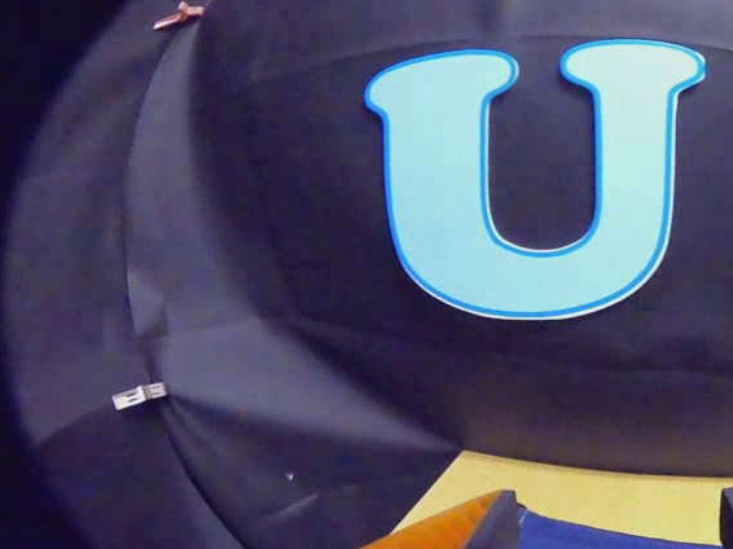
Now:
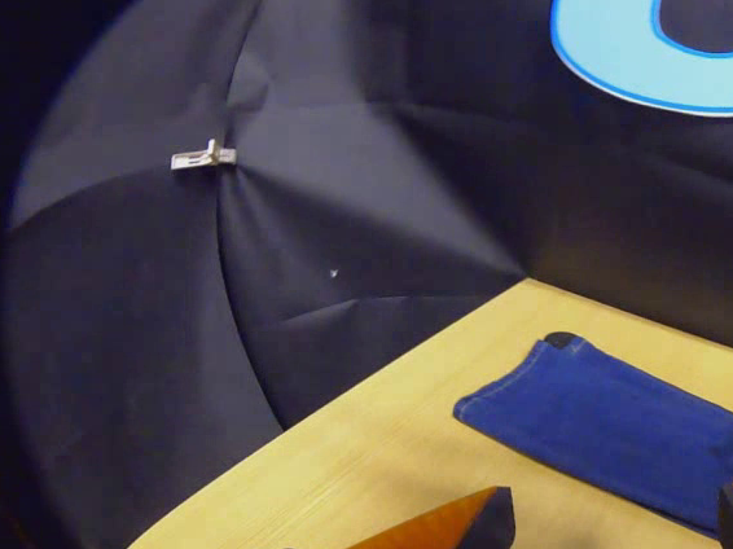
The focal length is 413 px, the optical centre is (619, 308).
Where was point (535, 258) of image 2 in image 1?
[463, 436]
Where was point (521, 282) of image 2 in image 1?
[459, 456]
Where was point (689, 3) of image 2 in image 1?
[519, 185]
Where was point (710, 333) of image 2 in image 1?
[640, 471]
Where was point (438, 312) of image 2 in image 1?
[394, 492]
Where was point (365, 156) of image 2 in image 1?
[279, 370]
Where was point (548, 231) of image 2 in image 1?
[465, 415]
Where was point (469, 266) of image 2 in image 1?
[407, 451]
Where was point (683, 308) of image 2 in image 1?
[608, 458]
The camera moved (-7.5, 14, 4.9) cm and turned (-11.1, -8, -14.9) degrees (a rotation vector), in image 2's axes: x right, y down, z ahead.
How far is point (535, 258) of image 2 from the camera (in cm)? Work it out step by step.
Match in image 1: (463, 436)
Lens distortion: too large to triangulate
Depth by eye ≈ 61.9 cm
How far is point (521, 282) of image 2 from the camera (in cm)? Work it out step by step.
Match in image 1: (459, 456)
Lens distortion: too large to triangulate
Depth by eye ≈ 68.4 cm
